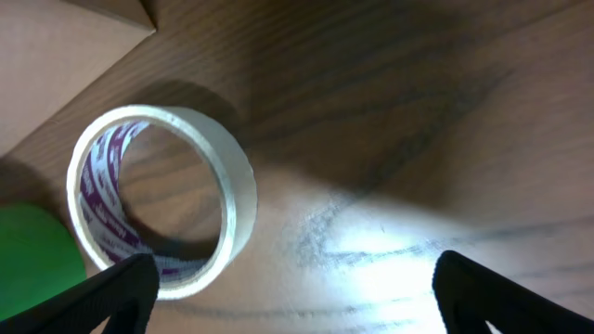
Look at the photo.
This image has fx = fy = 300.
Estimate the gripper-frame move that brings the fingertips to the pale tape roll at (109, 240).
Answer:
9.6 cm to the left, 2.9 cm down and 5.3 cm forward
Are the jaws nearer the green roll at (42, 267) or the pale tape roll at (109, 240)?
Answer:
The pale tape roll
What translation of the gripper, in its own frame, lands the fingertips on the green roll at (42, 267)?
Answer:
13.6 cm to the left, 4.6 cm down and 5.1 cm forward
